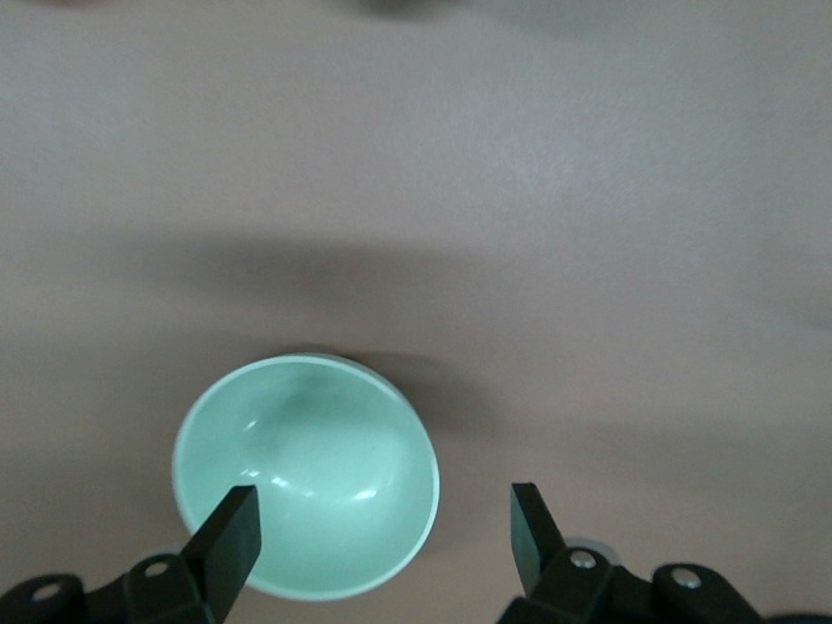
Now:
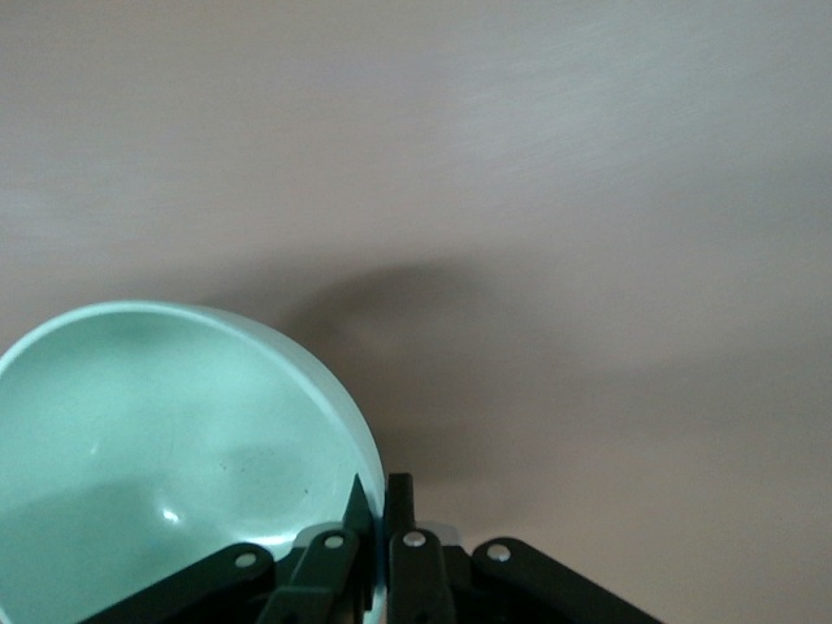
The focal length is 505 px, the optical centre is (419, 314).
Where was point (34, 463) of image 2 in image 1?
out of view
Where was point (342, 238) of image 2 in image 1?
[56, 226]
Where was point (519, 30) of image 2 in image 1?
[204, 118]
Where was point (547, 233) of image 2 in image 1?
[203, 265]
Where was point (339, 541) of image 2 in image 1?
on the gripper
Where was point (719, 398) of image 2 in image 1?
[308, 418]
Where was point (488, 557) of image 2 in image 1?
on the gripper
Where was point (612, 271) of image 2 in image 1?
[244, 304]
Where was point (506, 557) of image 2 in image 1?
on the gripper
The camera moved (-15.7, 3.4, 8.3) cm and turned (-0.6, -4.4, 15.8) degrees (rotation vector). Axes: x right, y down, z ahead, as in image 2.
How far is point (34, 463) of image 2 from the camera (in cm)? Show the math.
Match in image 1: out of view, so can't triangulate
Estimated depth ~ 15.3 cm
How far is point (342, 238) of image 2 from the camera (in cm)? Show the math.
Match in image 1: (56, 226)
Lens distortion: small
With the camera's turn undone = (56, 226) rotated by (0.6, 4.4, -15.8) degrees = (101, 317)
Parallax in x = 101 - 342 = -241 px
Pixels from centre = 101 - 419 = -318 px
Depth = (focal length * move right - pixels from centre * move ahead) / parallax = (505 * (-15.7) - (-318) * 8.3) / (-241) = (-7928.5 - (-2639.4)) / (-241) = -5289.1 / (-241) = 21.9 cm
